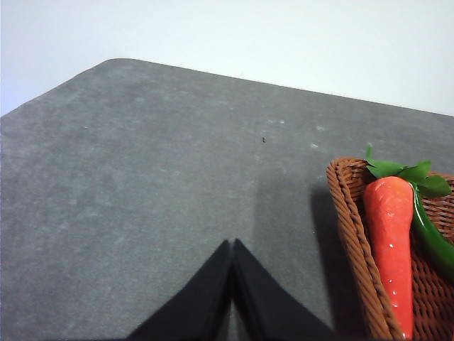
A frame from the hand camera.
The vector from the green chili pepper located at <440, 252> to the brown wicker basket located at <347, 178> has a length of 3.9 inches.
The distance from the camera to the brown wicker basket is 12.4 inches.
